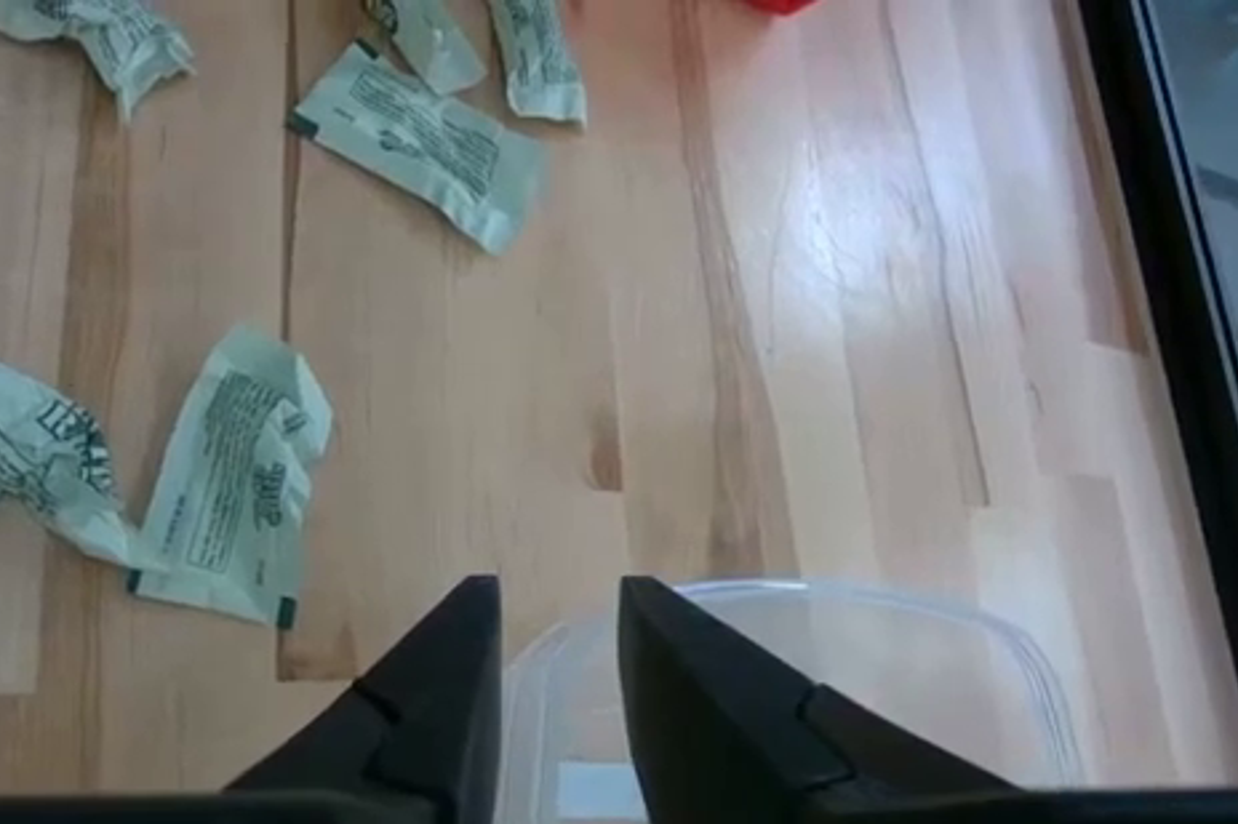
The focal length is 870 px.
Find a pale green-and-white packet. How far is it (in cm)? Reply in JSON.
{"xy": [225, 518], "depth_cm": 17.3}
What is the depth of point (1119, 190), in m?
0.370
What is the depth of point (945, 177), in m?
0.316
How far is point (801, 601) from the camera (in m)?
0.239
